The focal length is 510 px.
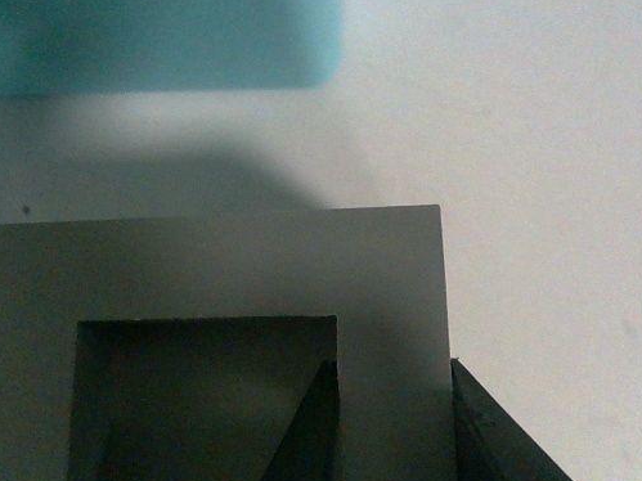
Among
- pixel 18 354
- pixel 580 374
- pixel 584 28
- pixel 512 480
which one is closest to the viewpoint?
pixel 512 480

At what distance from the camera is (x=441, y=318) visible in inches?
3.49

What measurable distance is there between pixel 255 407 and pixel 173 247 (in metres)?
0.036

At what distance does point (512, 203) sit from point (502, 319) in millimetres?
40

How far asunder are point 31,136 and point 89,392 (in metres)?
0.154

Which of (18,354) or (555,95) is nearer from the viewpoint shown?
(18,354)

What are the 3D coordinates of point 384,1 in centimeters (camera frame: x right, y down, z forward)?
(2.4, -9.2, 20.0)

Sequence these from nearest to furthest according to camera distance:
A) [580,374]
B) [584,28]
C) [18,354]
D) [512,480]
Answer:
1. [512,480]
2. [18,354]
3. [580,374]
4. [584,28]

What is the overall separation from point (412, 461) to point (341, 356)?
21 mm

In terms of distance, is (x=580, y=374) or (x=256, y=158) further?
(x=256, y=158)

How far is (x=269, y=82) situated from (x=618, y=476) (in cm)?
17.6

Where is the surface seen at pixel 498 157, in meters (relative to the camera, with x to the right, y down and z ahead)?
(0.063, -0.029, 0.181)

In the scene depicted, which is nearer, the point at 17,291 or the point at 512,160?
the point at 17,291

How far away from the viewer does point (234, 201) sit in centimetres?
19.4

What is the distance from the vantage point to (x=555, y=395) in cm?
16.5

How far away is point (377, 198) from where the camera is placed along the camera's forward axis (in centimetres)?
18.6

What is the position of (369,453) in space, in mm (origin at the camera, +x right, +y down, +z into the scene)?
(8, 36, 85)

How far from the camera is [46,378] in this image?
0.301 ft

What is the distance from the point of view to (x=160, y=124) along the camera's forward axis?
0.204 m

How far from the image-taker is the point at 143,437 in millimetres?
103

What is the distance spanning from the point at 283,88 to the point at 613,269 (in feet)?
0.431

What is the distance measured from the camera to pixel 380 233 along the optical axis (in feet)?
0.304

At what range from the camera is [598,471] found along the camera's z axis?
6.26 inches
